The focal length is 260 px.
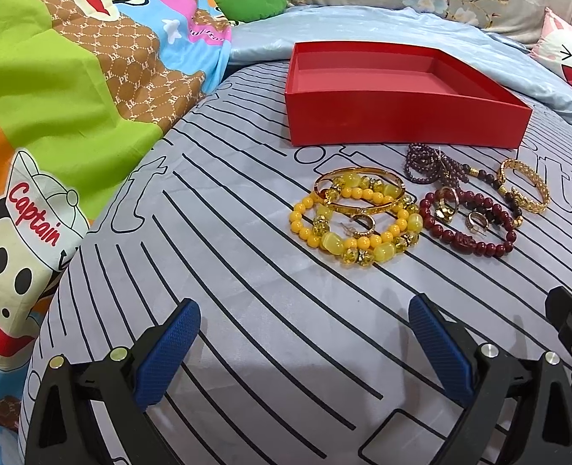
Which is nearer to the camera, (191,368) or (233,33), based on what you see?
(191,368)

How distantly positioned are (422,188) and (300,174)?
9.0 cm

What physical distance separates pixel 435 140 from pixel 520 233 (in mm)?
109

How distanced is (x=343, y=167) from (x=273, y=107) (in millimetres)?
139

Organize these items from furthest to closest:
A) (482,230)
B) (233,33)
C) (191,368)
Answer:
(233,33)
(482,230)
(191,368)

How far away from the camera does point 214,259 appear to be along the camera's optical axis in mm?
151

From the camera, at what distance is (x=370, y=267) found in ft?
0.45

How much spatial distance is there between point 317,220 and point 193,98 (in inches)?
12.23

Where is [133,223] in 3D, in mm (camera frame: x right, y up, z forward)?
(-120, 6, 179)

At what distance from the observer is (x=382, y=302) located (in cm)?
12.2

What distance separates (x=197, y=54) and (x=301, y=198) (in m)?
0.40

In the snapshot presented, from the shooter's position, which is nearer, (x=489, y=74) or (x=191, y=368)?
(x=191, y=368)

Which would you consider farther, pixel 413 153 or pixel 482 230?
pixel 413 153

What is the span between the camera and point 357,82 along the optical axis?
0.978 ft

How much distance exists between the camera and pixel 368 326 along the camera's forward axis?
11.5cm

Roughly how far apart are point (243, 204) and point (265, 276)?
0.06 m

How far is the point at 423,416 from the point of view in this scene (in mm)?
82

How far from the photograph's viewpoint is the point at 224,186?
18.9 cm

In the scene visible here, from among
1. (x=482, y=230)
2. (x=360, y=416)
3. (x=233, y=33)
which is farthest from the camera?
(x=233, y=33)

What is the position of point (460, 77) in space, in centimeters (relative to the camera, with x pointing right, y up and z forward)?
(24.0, 21.6, 25.2)

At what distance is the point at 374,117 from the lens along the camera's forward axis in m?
0.18

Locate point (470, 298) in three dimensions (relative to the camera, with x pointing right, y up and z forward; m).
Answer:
(0.100, -0.038, 0.112)

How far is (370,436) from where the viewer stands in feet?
0.27
